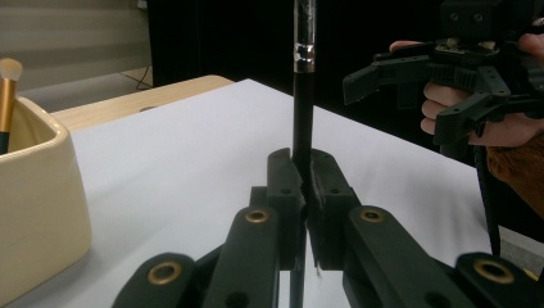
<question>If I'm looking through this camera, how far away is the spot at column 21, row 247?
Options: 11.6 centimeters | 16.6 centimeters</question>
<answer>16.6 centimeters</answer>
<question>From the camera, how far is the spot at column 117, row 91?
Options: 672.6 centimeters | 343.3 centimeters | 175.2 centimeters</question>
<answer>175.2 centimeters</answer>
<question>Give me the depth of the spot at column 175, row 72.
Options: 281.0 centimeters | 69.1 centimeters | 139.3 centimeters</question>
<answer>139.3 centimeters</answer>
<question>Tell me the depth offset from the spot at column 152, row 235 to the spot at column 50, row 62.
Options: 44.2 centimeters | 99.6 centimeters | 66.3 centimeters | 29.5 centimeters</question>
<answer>99.6 centimeters</answer>
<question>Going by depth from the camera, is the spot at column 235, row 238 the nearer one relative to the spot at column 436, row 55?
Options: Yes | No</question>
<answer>Yes</answer>
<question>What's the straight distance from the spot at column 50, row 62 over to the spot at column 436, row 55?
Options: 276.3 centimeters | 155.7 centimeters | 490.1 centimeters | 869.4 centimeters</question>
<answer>155.7 centimeters</answer>
